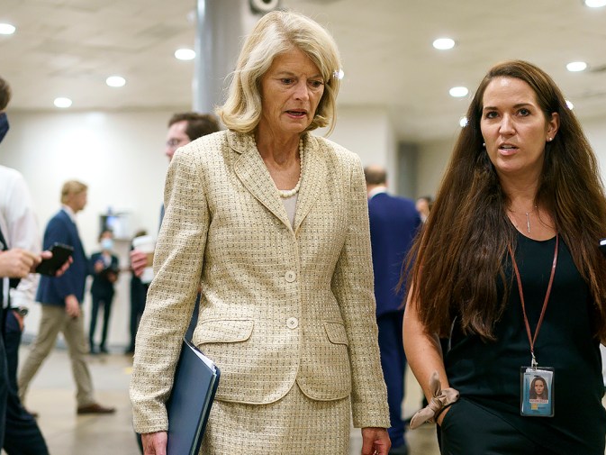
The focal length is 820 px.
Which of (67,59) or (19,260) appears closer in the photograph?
(19,260)

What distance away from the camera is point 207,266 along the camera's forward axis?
6.51 feet

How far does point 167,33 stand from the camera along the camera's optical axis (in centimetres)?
883

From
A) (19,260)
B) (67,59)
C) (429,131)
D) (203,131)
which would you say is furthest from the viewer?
(429,131)

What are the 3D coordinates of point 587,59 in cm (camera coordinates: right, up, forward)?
(337, 199, 967)

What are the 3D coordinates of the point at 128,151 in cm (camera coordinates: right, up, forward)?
(-285, 123, 1328)

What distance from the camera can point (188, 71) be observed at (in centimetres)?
1067

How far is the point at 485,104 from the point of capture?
2.14 metres

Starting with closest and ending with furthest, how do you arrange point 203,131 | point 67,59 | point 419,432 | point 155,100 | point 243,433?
point 243,433 → point 203,131 → point 419,432 → point 67,59 → point 155,100

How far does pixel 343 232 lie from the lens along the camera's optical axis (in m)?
2.03

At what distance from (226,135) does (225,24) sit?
3.60 m

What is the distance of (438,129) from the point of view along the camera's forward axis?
15511mm

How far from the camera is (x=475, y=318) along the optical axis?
2005mm

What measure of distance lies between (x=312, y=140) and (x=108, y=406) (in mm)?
5631

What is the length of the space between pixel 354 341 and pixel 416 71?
8.98 meters

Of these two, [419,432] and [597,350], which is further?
[419,432]

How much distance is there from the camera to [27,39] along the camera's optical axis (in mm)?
9165

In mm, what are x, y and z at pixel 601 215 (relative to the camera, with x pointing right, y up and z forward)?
(768, 30, 2105)

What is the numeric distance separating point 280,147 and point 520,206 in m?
0.65

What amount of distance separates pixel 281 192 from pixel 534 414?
799 millimetres

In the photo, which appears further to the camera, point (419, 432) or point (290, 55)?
point (419, 432)

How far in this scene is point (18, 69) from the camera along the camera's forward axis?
34.8 feet

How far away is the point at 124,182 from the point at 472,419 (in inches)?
463
